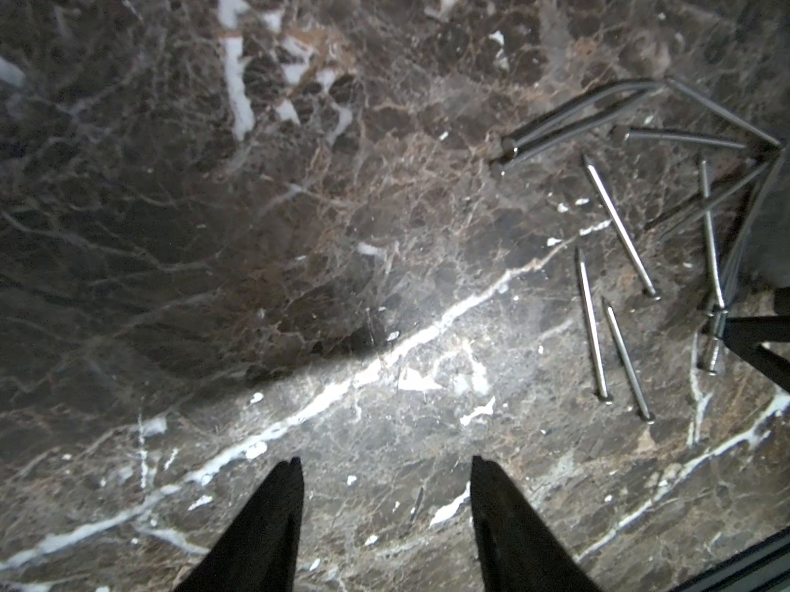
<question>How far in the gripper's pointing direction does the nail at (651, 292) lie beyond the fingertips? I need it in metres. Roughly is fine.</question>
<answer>0.07</answer>
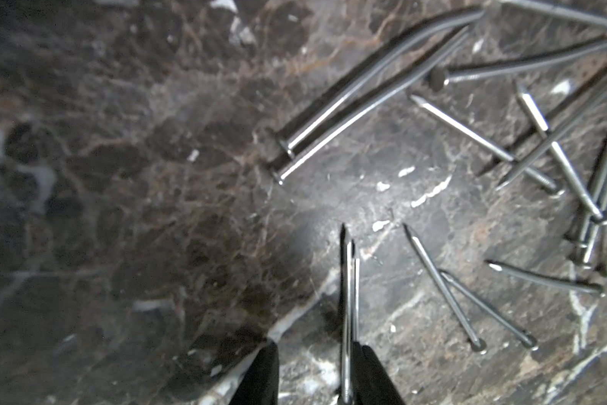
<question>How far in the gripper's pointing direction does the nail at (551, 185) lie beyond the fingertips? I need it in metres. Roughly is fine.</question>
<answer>0.03</answer>
